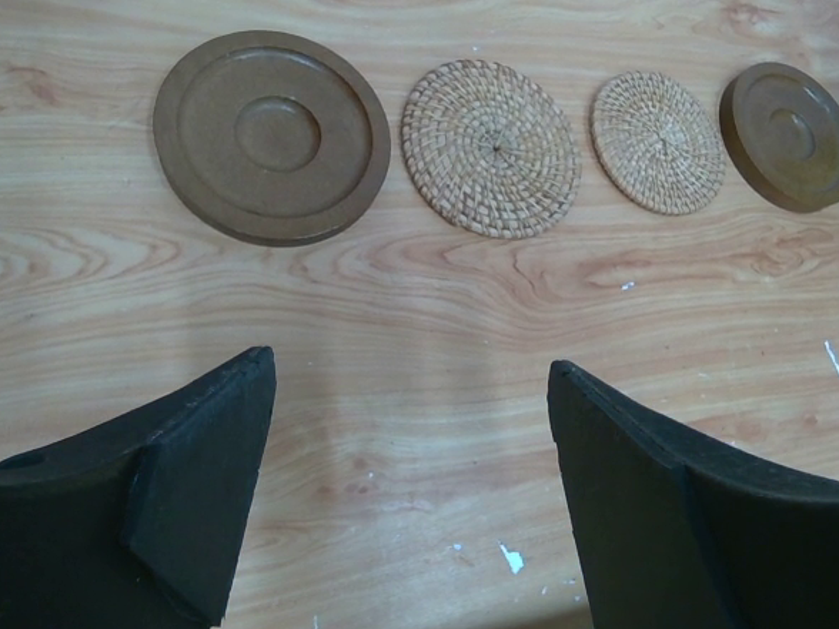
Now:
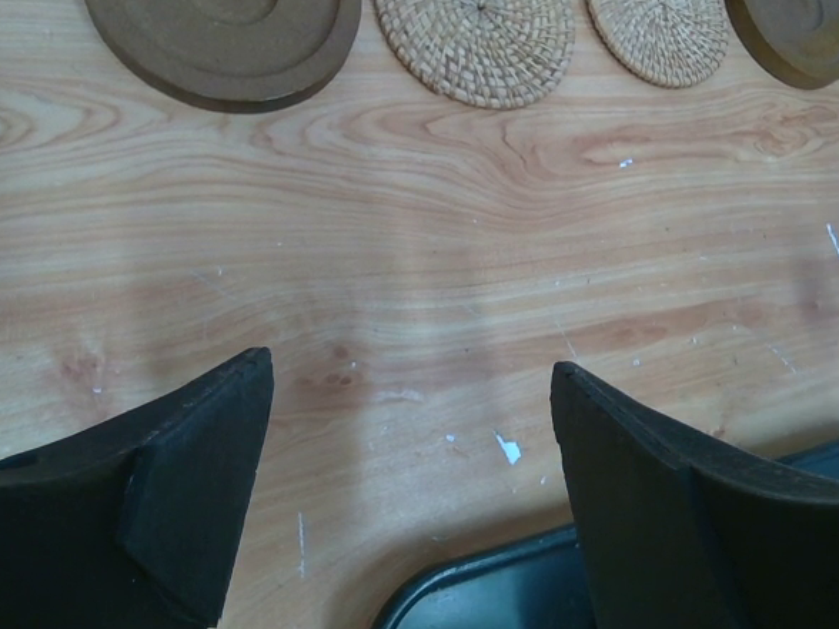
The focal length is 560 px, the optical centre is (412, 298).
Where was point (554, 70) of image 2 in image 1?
[561, 203]
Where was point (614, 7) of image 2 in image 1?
[617, 145]
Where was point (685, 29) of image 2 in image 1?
[684, 162]
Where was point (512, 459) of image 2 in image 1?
[515, 569]
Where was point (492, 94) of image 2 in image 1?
[505, 226]
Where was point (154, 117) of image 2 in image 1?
[208, 251]
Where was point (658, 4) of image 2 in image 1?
[658, 141]
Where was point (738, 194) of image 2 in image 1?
[736, 313]
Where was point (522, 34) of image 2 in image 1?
[533, 172]
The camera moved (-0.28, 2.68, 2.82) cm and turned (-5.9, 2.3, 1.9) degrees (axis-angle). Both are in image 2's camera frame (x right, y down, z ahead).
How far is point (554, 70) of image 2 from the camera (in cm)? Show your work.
In image 1: (561, 203)
Lens distortion: small
Corrected for the turn = (561, 203) rotated by (5.9, -2.3, -1.9) degrees = (536, 139)
Parallax in y = 139 − 70 = 69 px
Pixels from centre = 139 − 298 = -159 px
Depth = (focal length × move down − pixels from centre × move ahead) / parallax = (560 × 2.68 − (-159) × 2.82) / 69 = (1500.8 − (-448.38)) / 69 = 1949.18 / 69 = 28.2 cm
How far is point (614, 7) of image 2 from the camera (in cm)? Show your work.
In image 1: (617, 145)
Lens distortion: small
Corrected for the turn = (617, 145) rotated by (5.9, -2.3, -1.9) degrees = (592, 77)
Parallax in y = 77 − 7 = 70 px
Pixels from centre = 77 − 298 = -221 px
Depth = (focal length × move down − pixels from centre × move ahead) / parallax = (560 × 2.68 − (-221) × 2.82) / 70 = (1500.8 − (-623.22)) / 70 = 2124.02 / 70 = 30.3 cm
